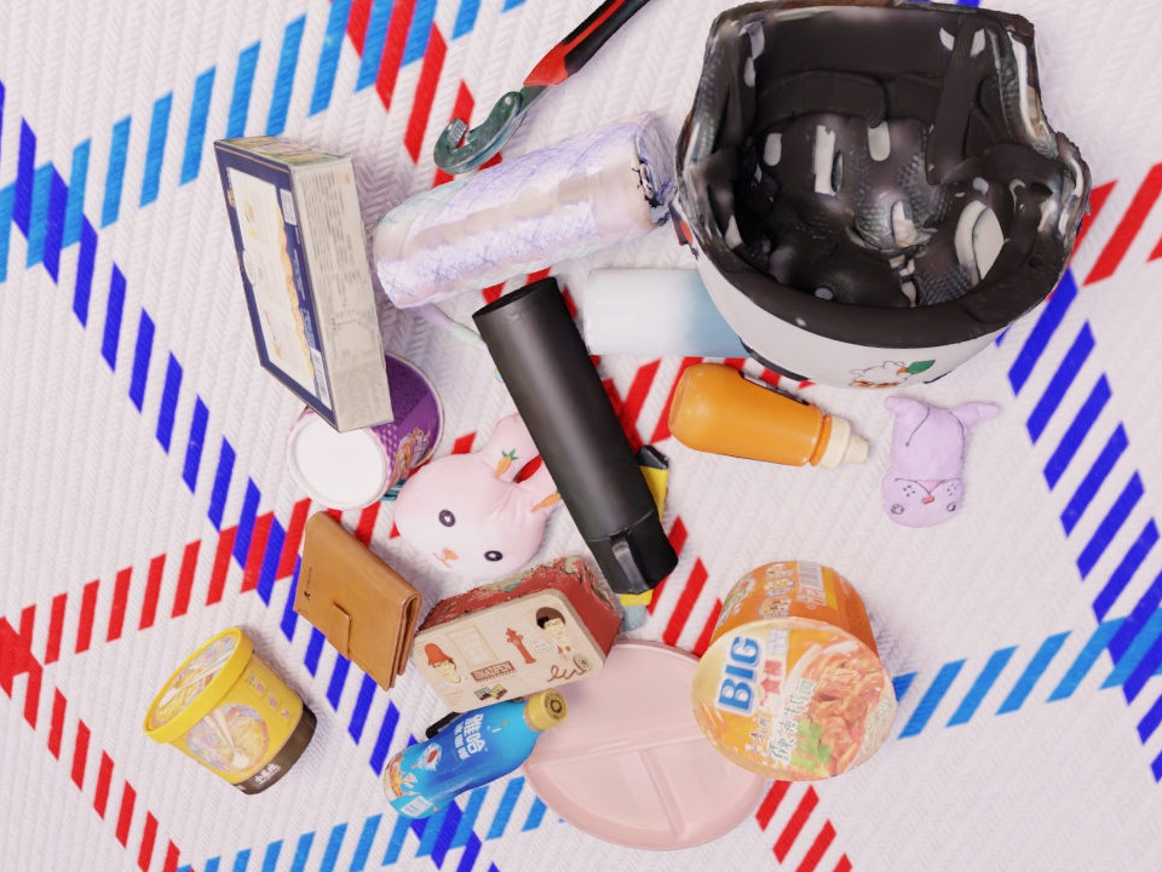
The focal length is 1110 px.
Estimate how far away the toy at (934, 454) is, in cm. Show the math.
Edge pixels: (919, 399), (919, 528)
True size parallel to the image plane: about 9.5 cm
Apparent size = 528 - 399 = 129 px
Depth = focal length * true size / apparent size = 1110 * 9.5 / 129 = 81.7 cm
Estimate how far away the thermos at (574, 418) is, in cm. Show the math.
Edge pixels: (512, 291), (650, 590)
True size parallel to the image plane: about 24.6 cm
Apparent size = sqrt((650 - 512)^2 + (590 - 291)^2) = 329 px
Depth = focal length * true size / apparent size = 1110 * 24.6 / 329 = 83.0 cm
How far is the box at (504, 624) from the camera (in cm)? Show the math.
Edge pixels: (419, 671), (616, 599)
True size parallel to the image plane: about 17.7 cm
Apparent size = sqrt((616 - 419)^2 + (671 - 599)^2) = 210 px
Depth = focal length * true size / apparent size = 1110 * 17.7 / 210 = 93.6 cm
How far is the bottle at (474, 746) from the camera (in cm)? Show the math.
Edge pixels: (385, 796), (565, 700)
True size parallel to the image plane: about 17.9 cm
Apparent size = sqrt((565 - 385)^2 + (796 - 700)^2) = 204 px
Depth = focal length * true size / apparent size = 1110 * 17.9 / 204 = 97.4 cm
